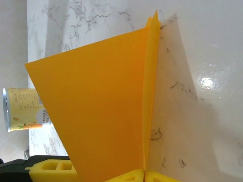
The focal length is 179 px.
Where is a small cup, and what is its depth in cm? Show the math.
Location: (21, 115)
Edge pixels: (23, 88), (28, 128)
Size in the image = sqrt((28 - 23)^2 + (128 - 88)^2) = 40 px
Physical size: about 6.8 cm
Depth = focal length * physical size / size in the image = 179 * 6.8 / 40 = 30.4 cm
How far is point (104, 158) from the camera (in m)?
0.118
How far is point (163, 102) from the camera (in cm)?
11.7
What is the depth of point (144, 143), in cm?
11.4
